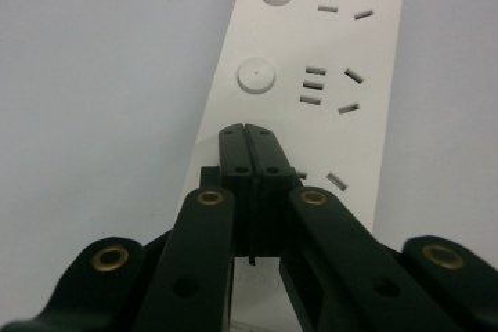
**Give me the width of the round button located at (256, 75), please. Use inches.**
0.6in

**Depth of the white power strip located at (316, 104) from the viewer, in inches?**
4.4in

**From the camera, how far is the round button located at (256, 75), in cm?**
11.6cm

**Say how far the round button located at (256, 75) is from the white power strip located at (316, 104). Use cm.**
2.5cm

